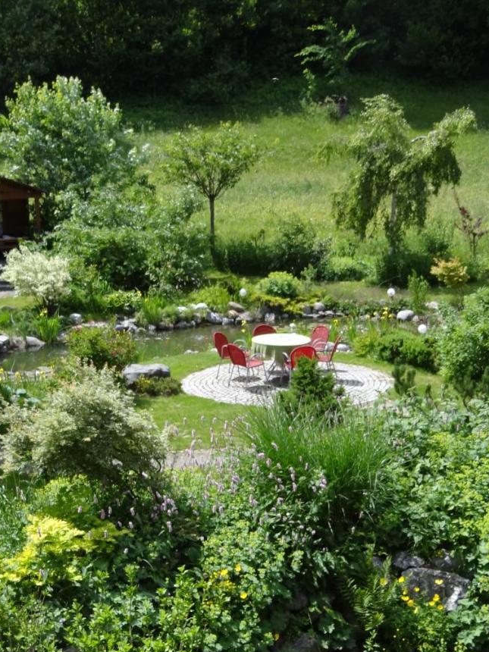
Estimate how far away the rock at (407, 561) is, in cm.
683.6
